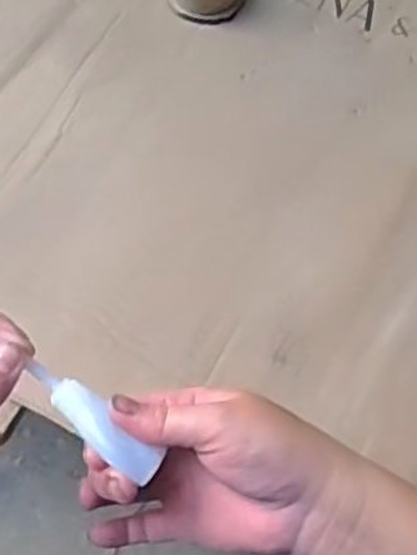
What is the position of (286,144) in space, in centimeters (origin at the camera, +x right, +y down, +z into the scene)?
(8.3, -14.2, 77.9)

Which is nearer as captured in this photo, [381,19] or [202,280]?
[202,280]

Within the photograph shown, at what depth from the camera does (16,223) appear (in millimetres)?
743

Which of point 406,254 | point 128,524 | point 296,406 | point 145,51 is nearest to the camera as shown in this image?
point 128,524

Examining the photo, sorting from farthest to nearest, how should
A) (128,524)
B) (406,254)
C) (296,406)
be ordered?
(406,254), (296,406), (128,524)

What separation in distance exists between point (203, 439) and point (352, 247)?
438 millimetres

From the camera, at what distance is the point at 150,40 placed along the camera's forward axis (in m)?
0.815

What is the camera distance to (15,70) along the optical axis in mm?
809

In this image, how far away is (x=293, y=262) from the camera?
726mm

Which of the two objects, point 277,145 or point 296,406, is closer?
point 296,406

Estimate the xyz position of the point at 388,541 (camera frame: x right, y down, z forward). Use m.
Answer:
(0.083, 0.122, 0.337)

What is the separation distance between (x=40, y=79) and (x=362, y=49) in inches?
14.29

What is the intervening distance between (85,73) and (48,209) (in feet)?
0.547

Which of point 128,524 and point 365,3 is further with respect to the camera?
point 365,3

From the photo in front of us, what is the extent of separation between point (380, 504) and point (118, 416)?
12.8 cm

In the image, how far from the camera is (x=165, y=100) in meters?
0.787

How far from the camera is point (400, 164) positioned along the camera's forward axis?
0.770 meters

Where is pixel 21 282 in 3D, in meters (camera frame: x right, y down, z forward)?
(-0.182, 0.005, 0.714)

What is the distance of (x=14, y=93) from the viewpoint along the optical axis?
80.0 cm

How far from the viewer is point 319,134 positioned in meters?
0.785

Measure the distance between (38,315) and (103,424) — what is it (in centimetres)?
38.0

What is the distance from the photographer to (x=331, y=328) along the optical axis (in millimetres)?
697

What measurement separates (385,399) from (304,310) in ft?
0.367
